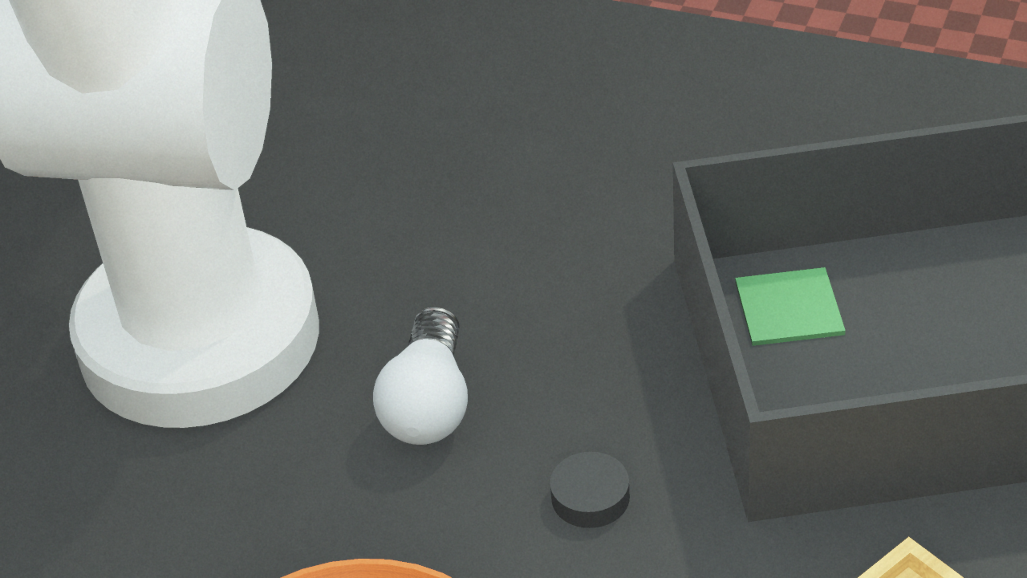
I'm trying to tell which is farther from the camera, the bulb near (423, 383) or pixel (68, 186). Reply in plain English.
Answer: The farther one is pixel (68, 186).
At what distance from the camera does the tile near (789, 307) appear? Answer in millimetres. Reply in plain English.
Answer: 1060 millimetres, roughly.
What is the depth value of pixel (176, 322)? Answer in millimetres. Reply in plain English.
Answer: That's 1015 millimetres.
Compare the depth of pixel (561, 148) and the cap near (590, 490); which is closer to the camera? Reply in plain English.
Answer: The cap near (590, 490), it seems.
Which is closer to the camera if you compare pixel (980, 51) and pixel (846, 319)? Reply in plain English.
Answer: Should be pixel (846, 319).
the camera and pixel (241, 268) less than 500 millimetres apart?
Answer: No.
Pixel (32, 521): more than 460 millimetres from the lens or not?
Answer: Yes.
